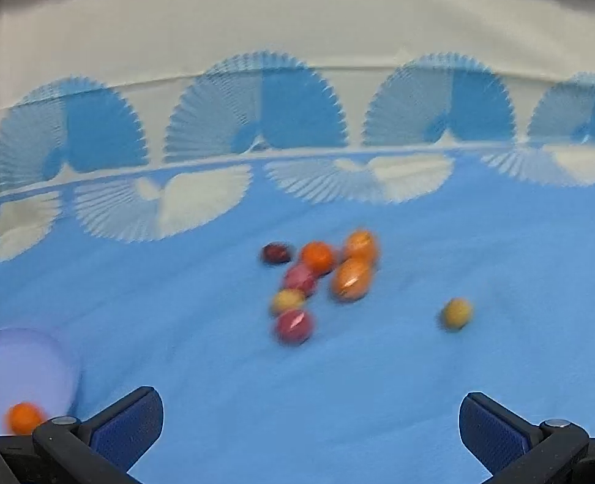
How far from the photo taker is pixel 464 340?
363mm

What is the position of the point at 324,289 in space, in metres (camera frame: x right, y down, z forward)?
(0.026, 0.046, 0.444)

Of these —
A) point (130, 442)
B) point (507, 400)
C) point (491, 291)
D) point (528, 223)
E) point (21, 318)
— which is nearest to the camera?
point (130, 442)

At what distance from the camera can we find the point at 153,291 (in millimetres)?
471

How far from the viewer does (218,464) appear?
0.941 feet

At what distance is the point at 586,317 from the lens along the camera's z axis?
0.362 meters

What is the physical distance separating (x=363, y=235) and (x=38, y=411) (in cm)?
34.2

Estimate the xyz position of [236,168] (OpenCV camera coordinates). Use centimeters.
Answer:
(-9.2, -11.1, 68.2)

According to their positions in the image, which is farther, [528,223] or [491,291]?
[528,223]

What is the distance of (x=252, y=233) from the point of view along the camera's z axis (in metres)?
0.547

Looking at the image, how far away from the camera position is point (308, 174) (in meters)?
0.663

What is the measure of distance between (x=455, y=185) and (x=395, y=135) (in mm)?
155

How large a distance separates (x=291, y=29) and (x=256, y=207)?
0.282 meters

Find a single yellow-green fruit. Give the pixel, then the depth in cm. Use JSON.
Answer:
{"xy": [455, 313], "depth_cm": 37.4}

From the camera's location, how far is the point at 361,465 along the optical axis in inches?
10.88

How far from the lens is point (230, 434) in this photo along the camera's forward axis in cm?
30.9

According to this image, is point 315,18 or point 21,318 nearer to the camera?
point 21,318

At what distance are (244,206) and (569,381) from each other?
17.45 inches
